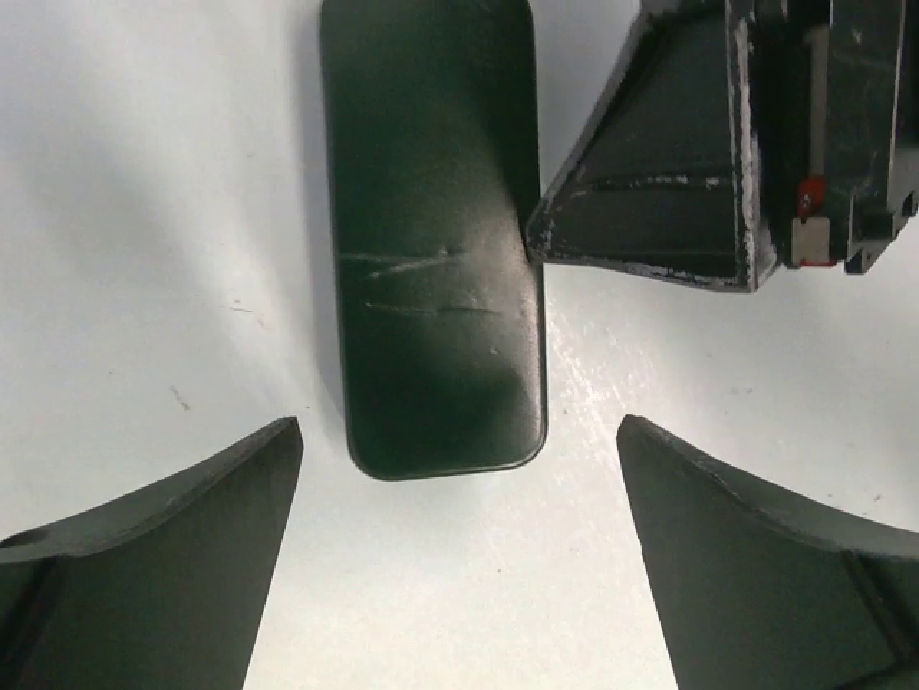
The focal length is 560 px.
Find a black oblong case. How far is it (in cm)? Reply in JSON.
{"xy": [432, 288], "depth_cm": 18.4}
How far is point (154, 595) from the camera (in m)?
0.078
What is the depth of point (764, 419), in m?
0.239
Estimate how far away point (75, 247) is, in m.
0.191
